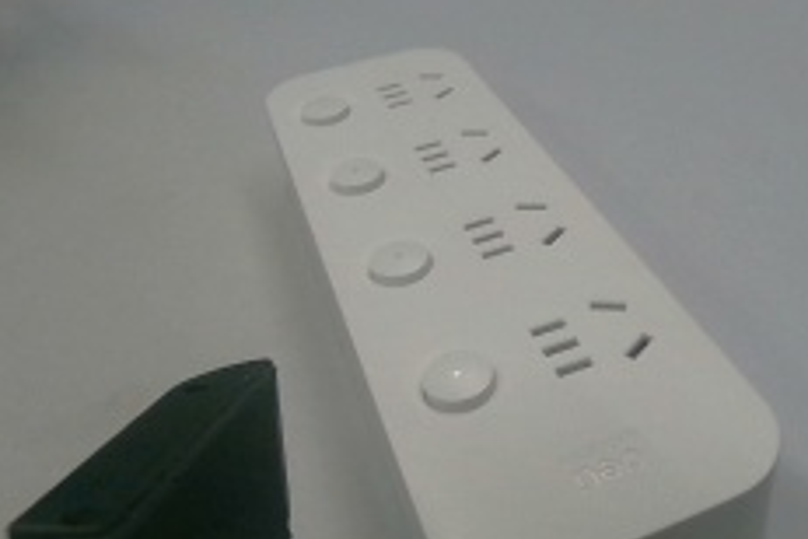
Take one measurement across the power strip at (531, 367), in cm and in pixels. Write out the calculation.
True size ~ 6.5 cm
Opposite edges: (382, 419), (683, 315)
Size in pixels = sqrt((683 - 382)**2 + (419 - 315)**2) = 318 px
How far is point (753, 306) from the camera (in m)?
0.207
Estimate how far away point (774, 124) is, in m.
0.274
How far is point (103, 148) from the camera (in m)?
0.293
